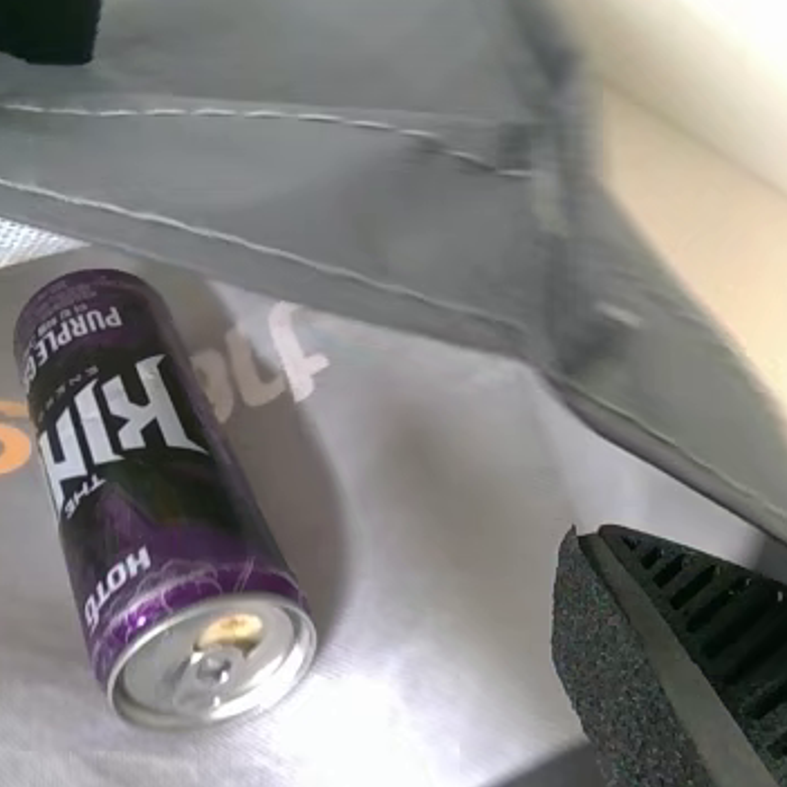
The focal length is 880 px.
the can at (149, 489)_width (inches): 2.1
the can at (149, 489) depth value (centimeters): 24.1
